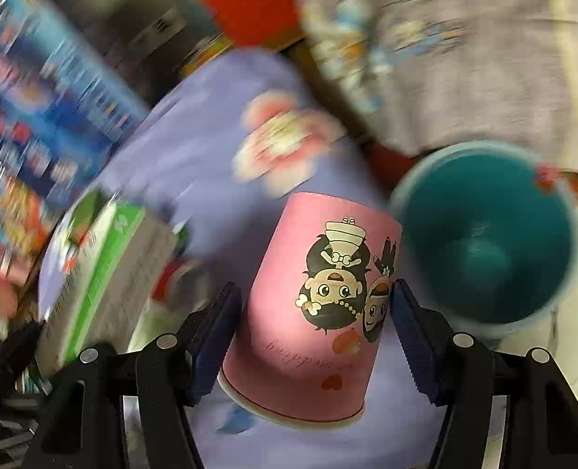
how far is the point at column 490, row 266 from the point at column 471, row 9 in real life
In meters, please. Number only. 0.433
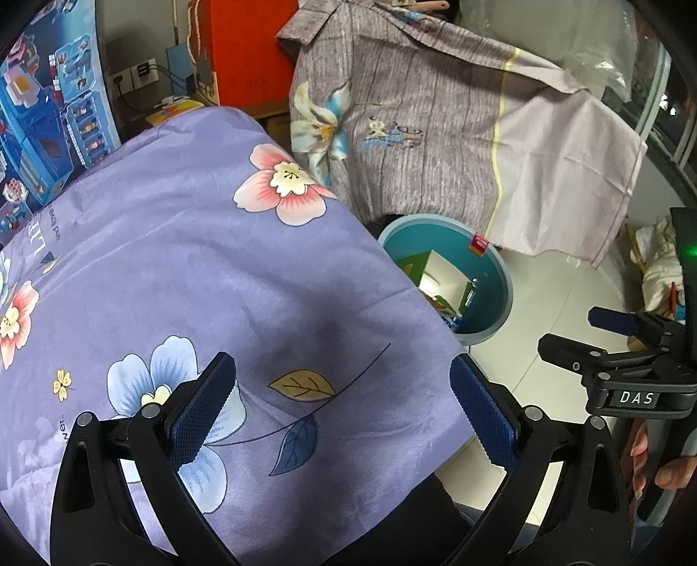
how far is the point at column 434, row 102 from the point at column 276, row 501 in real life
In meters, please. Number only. 0.730
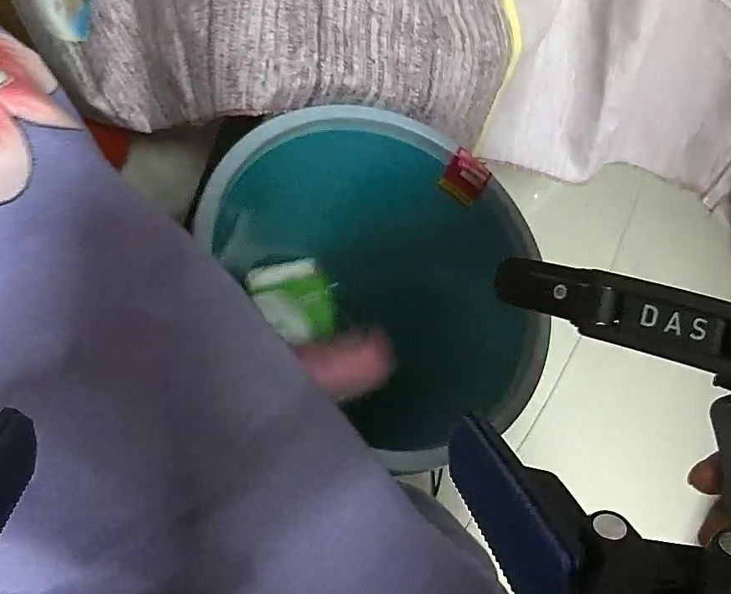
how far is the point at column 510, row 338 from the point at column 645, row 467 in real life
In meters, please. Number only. 0.809
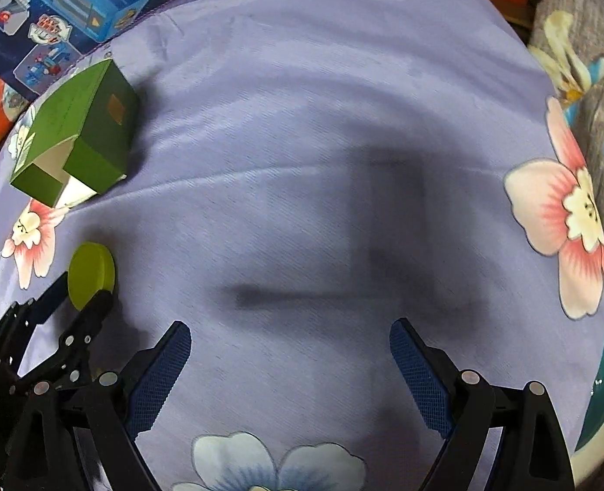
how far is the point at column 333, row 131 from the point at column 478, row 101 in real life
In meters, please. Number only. 0.113
